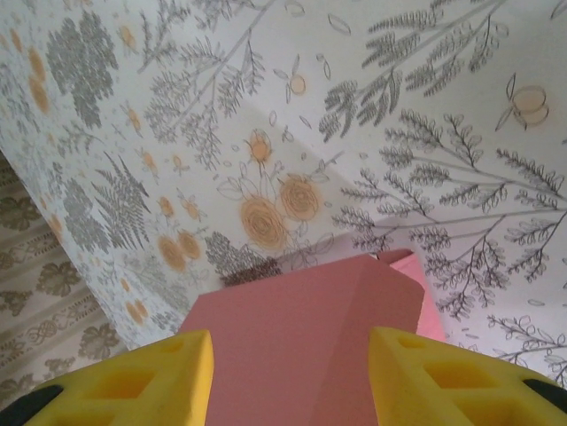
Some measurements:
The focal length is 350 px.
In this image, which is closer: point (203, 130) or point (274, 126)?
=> Point (274, 126)
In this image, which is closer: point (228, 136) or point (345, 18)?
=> Point (345, 18)
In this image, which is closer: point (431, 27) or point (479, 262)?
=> Point (431, 27)
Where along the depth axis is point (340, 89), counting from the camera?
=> 16.2 cm
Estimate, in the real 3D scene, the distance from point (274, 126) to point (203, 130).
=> 6.3 cm
